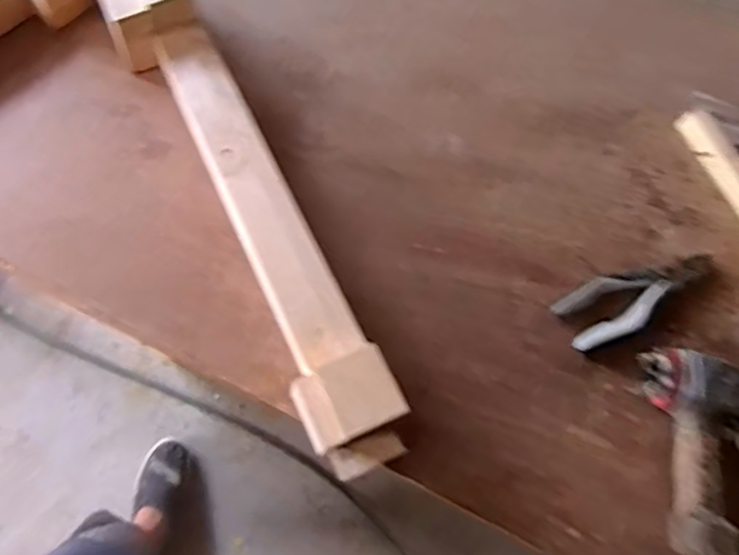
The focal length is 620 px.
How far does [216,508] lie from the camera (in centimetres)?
135.3

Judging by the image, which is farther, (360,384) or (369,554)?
(369,554)

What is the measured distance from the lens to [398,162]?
2.594ft

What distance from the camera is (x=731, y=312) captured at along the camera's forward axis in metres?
0.798

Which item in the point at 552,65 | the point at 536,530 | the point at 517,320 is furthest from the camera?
the point at 552,65

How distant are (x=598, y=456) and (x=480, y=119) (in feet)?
1.351

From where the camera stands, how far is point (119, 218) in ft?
2.407

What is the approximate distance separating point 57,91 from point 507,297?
635mm

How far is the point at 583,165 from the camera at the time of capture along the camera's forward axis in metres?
0.822

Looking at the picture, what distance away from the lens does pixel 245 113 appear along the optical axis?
27.28 inches

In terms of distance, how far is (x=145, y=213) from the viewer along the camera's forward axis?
2.426 feet

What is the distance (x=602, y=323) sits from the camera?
75.3 cm

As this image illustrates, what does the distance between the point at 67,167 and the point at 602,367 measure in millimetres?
680

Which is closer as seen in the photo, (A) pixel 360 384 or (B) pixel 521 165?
(A) pixel 360 384

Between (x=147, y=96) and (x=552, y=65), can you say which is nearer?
(x=147, y=96)

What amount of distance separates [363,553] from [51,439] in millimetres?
701

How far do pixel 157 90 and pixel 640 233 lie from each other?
632mm

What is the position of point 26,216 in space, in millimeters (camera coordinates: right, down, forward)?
(-434, -76, 718)

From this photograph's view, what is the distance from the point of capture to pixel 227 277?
0.720 meters

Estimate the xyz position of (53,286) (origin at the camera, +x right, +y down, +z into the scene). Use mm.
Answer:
(-385, 11, 703)

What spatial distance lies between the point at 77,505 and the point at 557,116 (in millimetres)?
1221

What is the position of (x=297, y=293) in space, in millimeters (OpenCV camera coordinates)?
(-79, 14, 655)

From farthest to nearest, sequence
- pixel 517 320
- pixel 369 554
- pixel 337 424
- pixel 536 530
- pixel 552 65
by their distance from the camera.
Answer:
1. pixel 369 554
2. pixel 552 65
3. pixel 517 320
4. pixel 536 530
5. pixel 337 424
